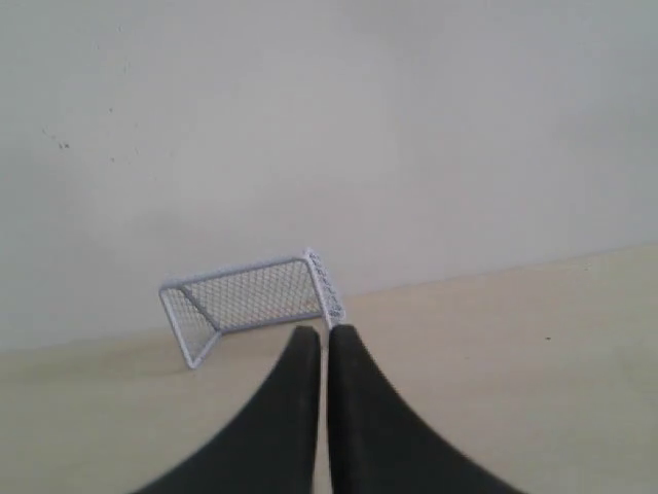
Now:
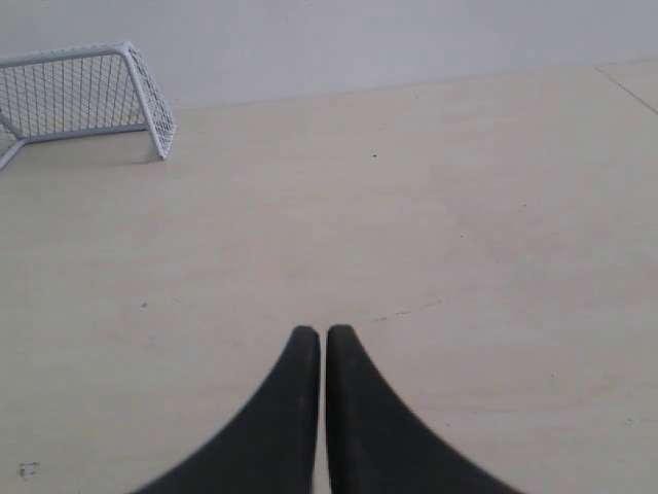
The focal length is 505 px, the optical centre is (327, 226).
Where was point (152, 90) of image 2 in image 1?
[327, 285]
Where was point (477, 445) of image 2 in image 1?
out of view
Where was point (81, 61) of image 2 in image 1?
[270, 269]
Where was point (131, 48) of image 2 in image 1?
[311, 254]
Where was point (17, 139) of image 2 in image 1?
[216, 330]
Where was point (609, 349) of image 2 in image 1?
out of view
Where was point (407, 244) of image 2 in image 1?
[602, 444]
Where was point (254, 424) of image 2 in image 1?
on the gripper
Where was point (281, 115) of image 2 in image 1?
[442, 297]
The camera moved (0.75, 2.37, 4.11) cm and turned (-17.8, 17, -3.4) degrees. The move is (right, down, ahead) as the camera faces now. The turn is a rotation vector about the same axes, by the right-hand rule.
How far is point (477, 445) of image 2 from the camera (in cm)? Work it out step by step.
Same point in image 1: out of view, so can't triangulate
Depth ≈ 27.2 cm
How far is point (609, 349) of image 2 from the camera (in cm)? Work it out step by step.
Same point in image 1: out of view, so can't triangulate
Depth ≈ 31.2 cm
